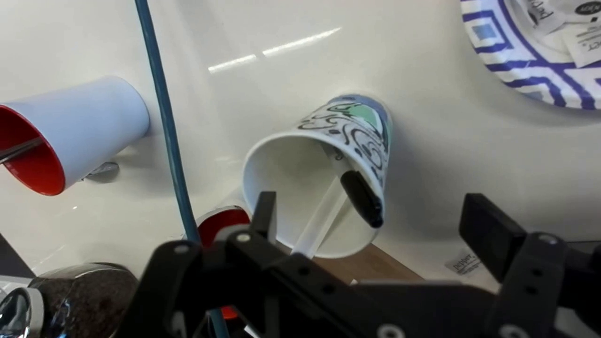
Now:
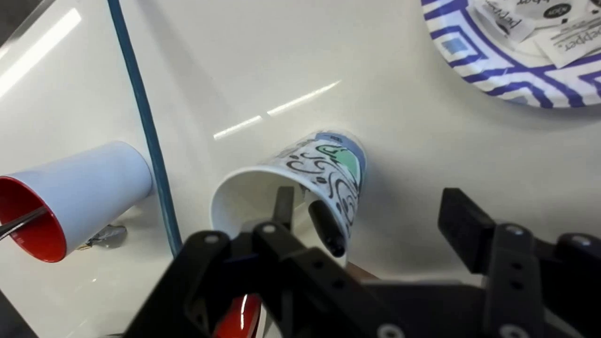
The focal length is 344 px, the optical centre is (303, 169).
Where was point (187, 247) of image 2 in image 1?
on the gripper
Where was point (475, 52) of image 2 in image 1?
[502, 41]
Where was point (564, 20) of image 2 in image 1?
[594, 19]
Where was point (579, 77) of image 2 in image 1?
[596, 80]
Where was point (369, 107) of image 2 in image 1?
[384, 78]
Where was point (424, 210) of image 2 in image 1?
[420, 183]
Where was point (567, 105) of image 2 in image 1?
[579, 106]
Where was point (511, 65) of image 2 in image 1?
[533, 57]
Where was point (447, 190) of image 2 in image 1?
moved
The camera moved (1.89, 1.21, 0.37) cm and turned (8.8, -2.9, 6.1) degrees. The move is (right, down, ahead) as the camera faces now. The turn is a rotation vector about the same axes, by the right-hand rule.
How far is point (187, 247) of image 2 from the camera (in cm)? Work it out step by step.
Match in image 1: it moves with the camera, so can't triangulate
Depth ≈ 10.9 cm
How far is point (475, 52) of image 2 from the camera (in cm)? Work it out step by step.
Match in image 1: (502, 41)
Lens distortion: small
Corrected for the turn = (502, 41) rotated by (-8.8, 2.9, -6.1) degrees = (504, 75)
Parallax in x = 504 − 475 = 29 px
Pixels from centre = 504 − 303 = 201 px
Depth = (focal length × move right − pixels from centre × move ahead) ÷ parallax = (344 × 1.89 − 201 × 0.37) ÷ 29 = (650.16 − 74.37) ÷ 29 = 575.79 ÷ 29 = 19.9 cm
